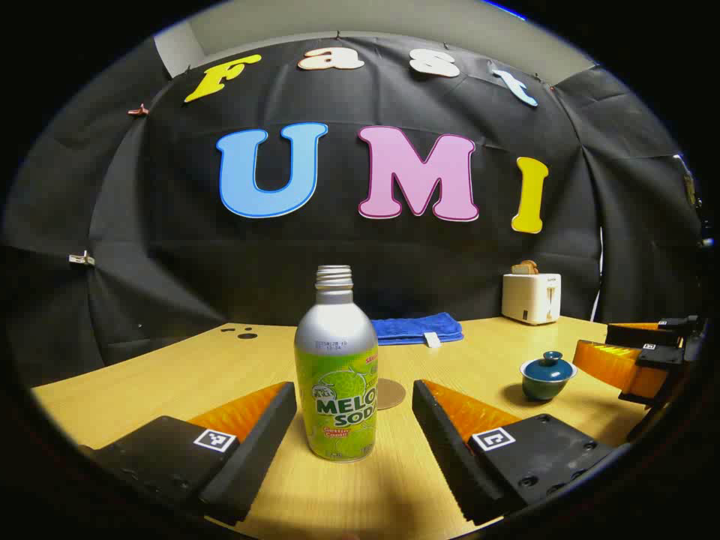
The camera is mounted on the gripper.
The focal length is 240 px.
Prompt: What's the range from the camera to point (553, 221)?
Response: around 24.6 inches

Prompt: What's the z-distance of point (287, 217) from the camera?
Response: around 23.3 inches

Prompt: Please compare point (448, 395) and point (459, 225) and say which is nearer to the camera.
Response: point (448, 395)

